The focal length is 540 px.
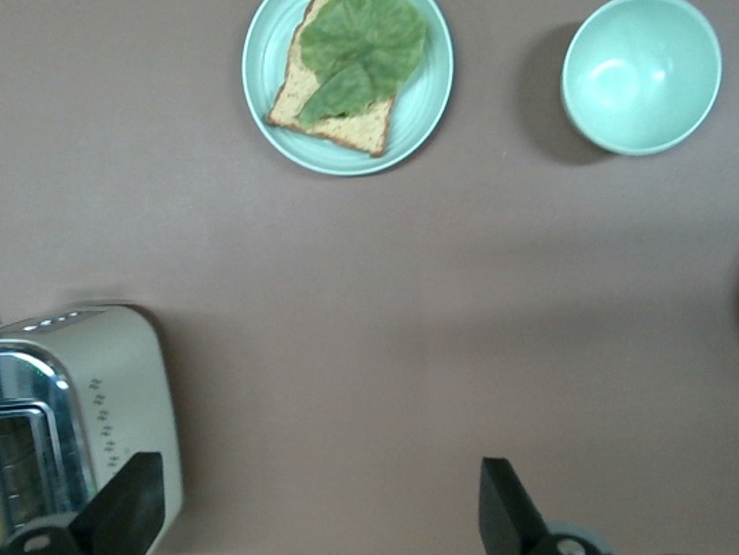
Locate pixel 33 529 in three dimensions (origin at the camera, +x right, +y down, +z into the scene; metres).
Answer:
(-0.069, 0.052, 0.108)

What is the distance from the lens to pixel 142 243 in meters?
0.55

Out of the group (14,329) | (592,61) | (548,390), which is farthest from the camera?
(548,390)

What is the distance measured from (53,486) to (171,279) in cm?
22.2

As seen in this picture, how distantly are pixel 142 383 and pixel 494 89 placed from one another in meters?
0.44

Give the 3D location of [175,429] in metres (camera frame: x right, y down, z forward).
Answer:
(-0.206, 0.161, 0.561)

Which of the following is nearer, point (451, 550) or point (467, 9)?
point (467, 9)

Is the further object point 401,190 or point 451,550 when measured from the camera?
point 451,550

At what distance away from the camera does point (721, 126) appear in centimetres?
52.4

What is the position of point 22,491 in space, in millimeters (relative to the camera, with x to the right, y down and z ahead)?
(-280, 173, 422)

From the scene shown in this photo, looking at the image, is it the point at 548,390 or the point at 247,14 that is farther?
the point at 548,390

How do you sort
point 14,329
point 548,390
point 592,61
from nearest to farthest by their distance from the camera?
point 14,329 → point 592,61 → point 548,390

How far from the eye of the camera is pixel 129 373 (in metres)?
0.48

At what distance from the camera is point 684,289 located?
1.781 feet

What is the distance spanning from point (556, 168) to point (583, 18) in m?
0.14

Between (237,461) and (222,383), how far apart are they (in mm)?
88

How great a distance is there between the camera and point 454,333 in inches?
21.72

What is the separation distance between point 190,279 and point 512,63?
0.39 meters

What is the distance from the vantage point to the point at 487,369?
0.56 m

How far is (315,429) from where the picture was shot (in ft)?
1.86

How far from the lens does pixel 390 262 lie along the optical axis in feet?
1.79

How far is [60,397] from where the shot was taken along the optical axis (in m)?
0.39

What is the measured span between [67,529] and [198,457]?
1.628ft
